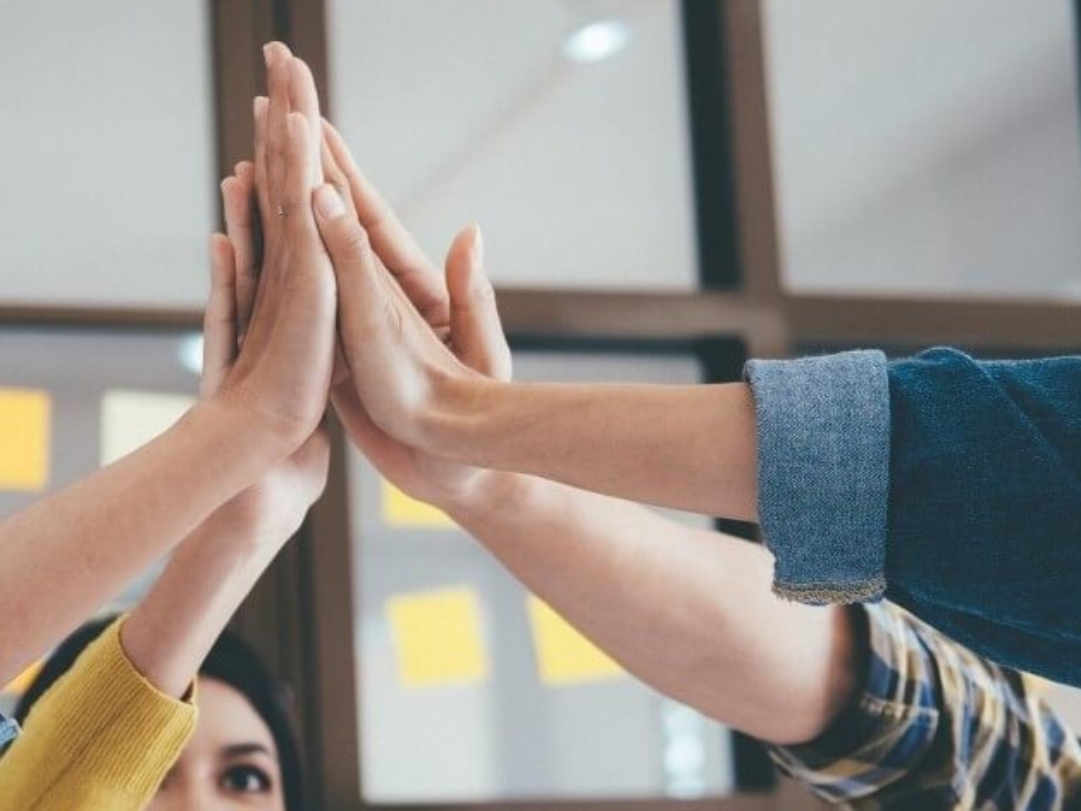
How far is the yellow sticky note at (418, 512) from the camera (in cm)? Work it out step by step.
Opposite edges: (380, 486), (450, 526)
Real size ≈ 9.4 cm
Size in pixels = √((450 - 380)² + (526 - 486)²) = 81 px
Focal length ≈ 1800 px
Distance from the camera = focal length · real size / size in pixels = 1800 · 9.4 / 81 = 208.9 cm
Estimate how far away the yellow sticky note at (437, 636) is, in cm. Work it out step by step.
Opposite edges: (390, 636), (485, 636)
Real size ≈ 11.1 cm
Size in pixels = 485 - 390 = 95 px
Distance from the camera = focal length · real size / size in pixels = 1800 · 11.1 / 95 = 210.3 cm
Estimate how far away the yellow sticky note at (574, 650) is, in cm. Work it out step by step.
Opposite edges: (529, 596), (623, 677)
Real size ≈ 14.6 cm
Size in pixels = √((623 - 529)² + (677 - 596)²) = 124 px
Distance from the camera = focal length · real size / size in pixels = 1800 · 14.6 / 124 = 211.9 cm
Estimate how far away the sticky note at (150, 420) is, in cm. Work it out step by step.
Opposite edges: (100, 402), (193, 402)
Real size ≈ 10.4 cm
Size in pixels = 193 - 100 = 93 px
Distance from the camera = focal length · real size / size in pixels = 1800 · 10.4 / 93 = 201.3 cm
